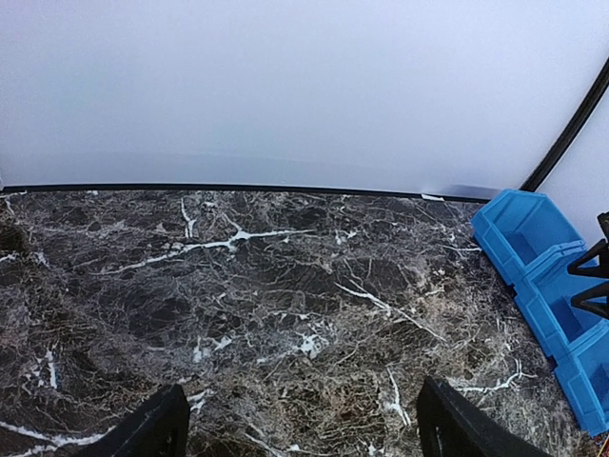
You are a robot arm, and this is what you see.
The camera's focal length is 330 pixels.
Operator: Estimate how far from the lens the surface at (394, 443) is. I need it in centimeters.
Robot: about 6.1 centimeters
Operator: Estimate how far from the lens the surface at (451, 162) is. I need it in centimeters.
Robot: about 60.9 centimeters
Operator: Estimate how far from the lens the surface at (445, 90) is. I need it in centimeters.
Robot: about 47.0 centimeters
Operator: Estimate how far from the lens the surface at (178, 71) is. I need it in centimeters.
Robot: about 34.5 centimeters
Operator: Estimate how far from the lens the surface at (103, 411) is. I need it in centimeters.
Robot: about 22.2 centimeters
Operator: Estimate how far from the lens the surface at (316, 412) is. I need it in centimeters.
Robot: about 28.3 centimeters
Operator: From where this photo was taken, how far away is the surface at (147, 58) (centimeters)?
Robot: about 32.0 centimeters
